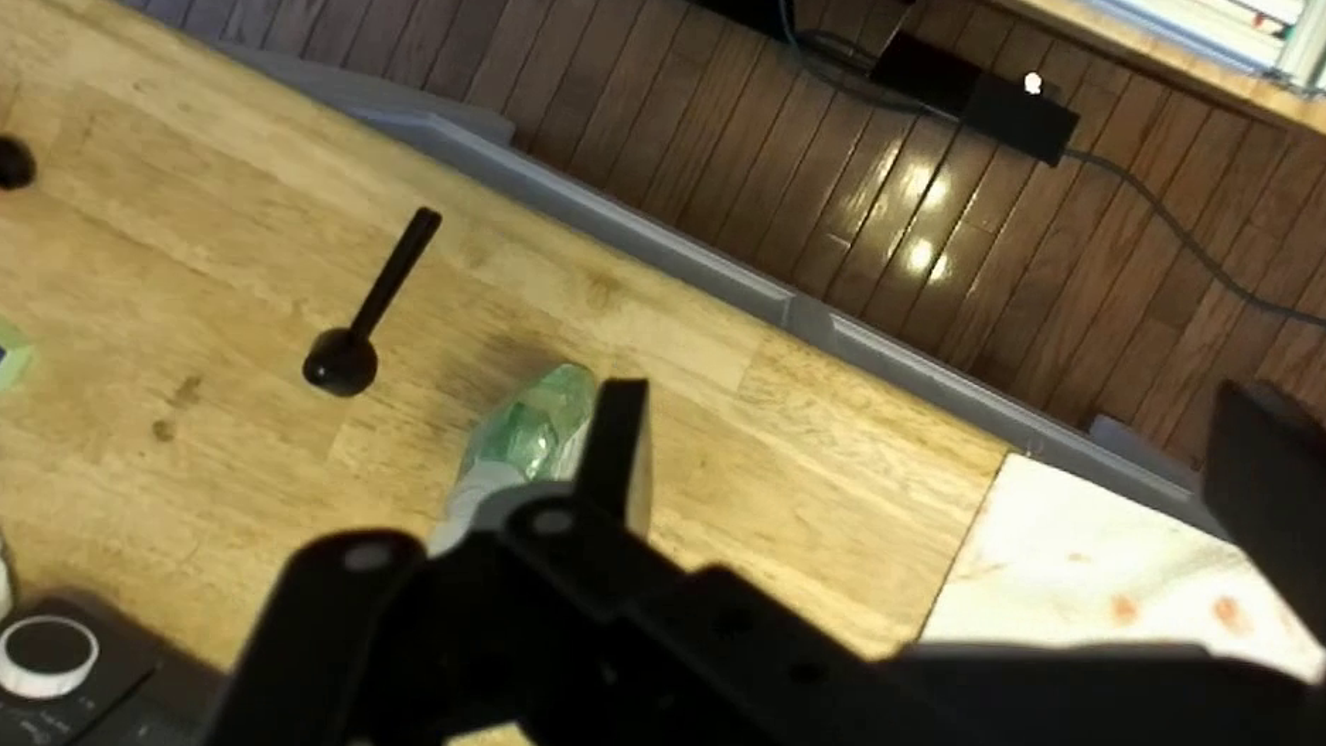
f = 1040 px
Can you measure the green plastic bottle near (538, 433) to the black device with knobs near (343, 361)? 16cm.
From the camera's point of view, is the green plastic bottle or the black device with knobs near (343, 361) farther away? The black device with knobs.
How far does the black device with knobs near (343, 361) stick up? 2cm.
